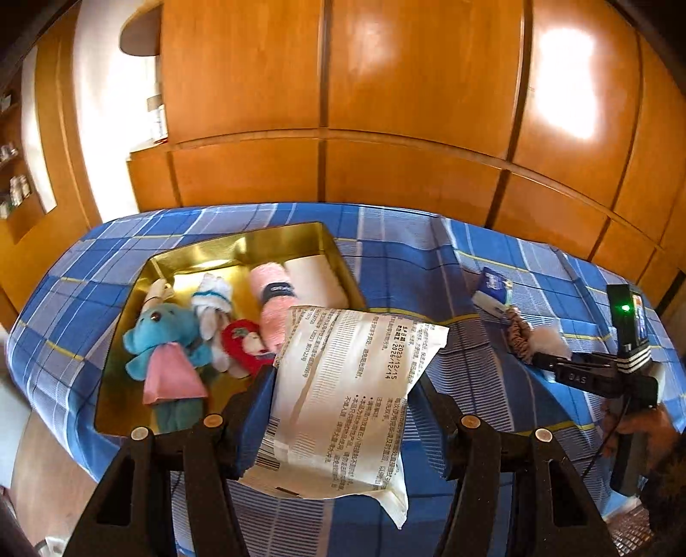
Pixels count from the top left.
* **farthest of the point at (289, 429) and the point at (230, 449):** the point at (289, 429)
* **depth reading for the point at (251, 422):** 0.077 m
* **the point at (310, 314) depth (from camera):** 0.123 m
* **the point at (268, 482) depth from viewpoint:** 0.089 m
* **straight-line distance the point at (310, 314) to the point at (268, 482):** 0.080 m
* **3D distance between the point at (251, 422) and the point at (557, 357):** 0.296 m
